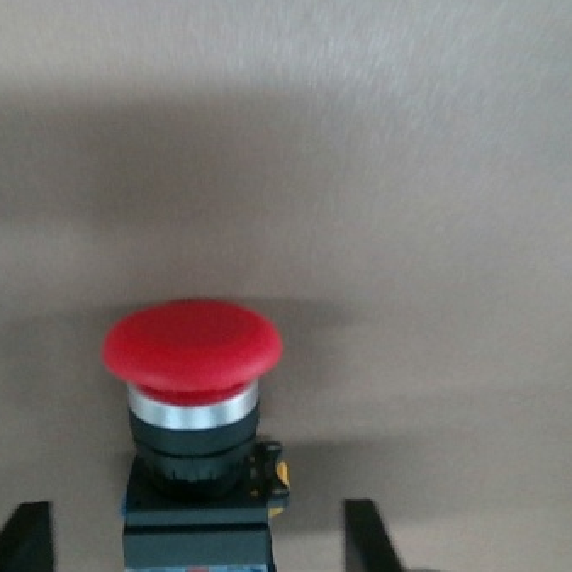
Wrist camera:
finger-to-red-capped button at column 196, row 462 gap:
3 cm
